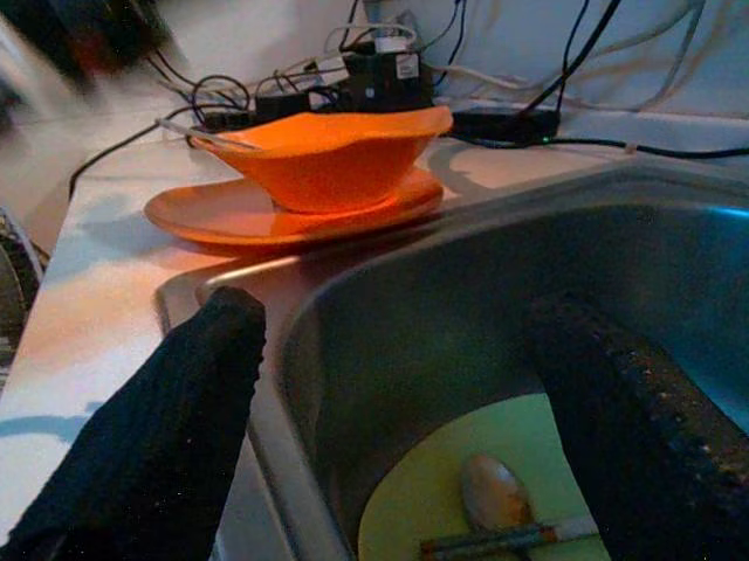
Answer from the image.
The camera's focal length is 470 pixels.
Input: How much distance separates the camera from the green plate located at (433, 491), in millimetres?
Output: 317 millimetres
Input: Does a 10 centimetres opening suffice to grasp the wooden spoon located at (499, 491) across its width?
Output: yes
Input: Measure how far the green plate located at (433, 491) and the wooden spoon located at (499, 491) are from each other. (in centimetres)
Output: 4.3 centimetres
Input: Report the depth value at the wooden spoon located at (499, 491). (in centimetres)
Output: 30.4 centimetres
